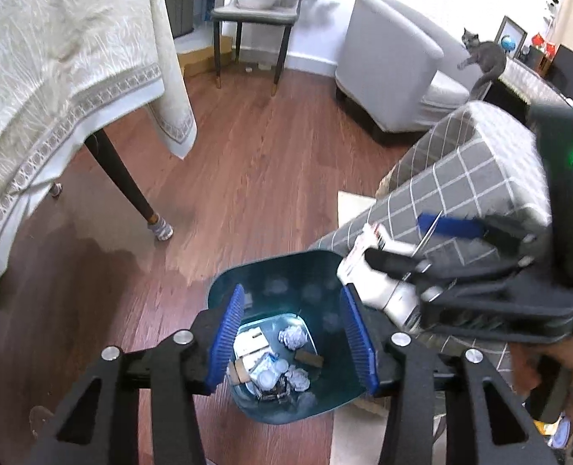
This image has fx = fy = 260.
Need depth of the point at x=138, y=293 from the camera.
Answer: 56.7 centimetres
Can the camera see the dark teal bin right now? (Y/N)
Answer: Y
